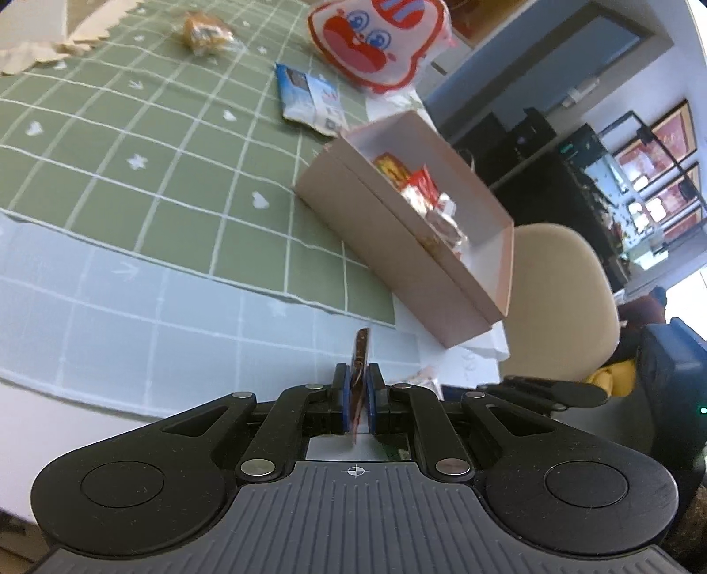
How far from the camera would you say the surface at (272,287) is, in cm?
around 21.0 centimetres
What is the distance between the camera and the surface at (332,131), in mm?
around 323 millimetres
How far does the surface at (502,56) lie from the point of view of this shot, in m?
around 2.361 metres
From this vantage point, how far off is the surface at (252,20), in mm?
around 392 millimetres
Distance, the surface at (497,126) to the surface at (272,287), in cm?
around 233.9 centimetres
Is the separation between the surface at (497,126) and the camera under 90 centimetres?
no
